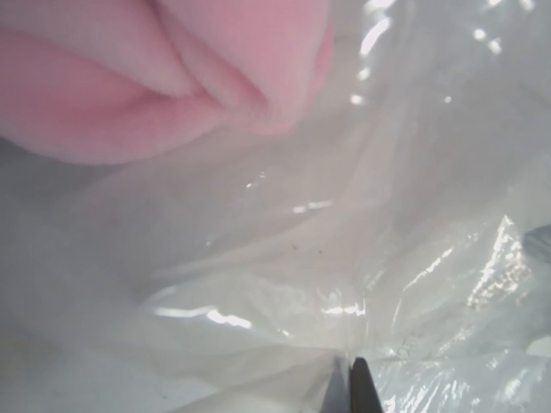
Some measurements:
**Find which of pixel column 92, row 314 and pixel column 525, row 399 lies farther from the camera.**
pixel column 525, row 399

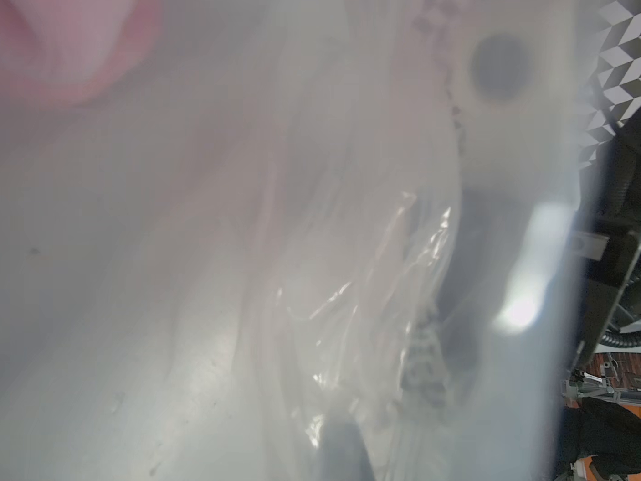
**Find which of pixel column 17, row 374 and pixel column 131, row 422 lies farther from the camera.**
pixel column 131, row 422

